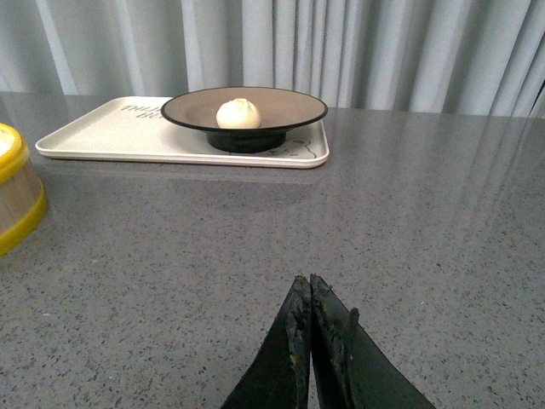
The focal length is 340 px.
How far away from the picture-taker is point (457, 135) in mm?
550

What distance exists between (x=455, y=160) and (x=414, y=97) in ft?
0.824

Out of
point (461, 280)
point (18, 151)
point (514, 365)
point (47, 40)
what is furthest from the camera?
point (47, 40)

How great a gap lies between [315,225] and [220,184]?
4.89 inches

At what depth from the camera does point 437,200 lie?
1.180 ft

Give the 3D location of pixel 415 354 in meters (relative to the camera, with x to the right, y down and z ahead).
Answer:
(0.084, 0.086, 0.199)

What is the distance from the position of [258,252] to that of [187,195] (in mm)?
122

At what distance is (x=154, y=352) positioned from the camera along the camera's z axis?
0.196 meters

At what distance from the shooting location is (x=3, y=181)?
0.263m

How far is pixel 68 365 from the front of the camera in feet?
0.619

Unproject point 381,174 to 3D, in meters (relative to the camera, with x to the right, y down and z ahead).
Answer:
(0.132, -0.042, 0.413)

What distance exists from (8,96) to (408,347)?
2.842 ft

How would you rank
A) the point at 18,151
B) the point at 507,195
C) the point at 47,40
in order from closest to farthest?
the point at 18,151
the point at 507,195
the point at 47,40

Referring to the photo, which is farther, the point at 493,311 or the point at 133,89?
the point at 133,89

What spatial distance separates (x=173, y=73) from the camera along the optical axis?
0.699 metres

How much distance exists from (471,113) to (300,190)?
48.3 cm

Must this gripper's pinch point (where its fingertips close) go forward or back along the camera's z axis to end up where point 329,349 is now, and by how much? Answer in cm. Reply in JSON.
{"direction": "back", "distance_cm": 3.1}

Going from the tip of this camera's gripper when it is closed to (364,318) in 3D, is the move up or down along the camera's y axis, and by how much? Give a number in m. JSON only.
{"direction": "down", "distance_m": 0.049}

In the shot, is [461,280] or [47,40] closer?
[461,280]

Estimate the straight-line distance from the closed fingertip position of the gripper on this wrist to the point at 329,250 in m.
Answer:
0.186

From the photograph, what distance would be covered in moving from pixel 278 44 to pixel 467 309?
56.1cm

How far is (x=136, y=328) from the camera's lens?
210 mm

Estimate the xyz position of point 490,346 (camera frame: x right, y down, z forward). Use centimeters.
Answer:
(13.3, 8.4, 20.5)

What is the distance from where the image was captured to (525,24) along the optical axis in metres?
0.548

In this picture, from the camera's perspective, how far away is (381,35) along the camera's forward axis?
1.975 feet

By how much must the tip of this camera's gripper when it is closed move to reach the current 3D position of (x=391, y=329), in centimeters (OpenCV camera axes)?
(6.7, 5.4, 11.4)

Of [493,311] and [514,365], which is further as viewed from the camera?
[493,311]
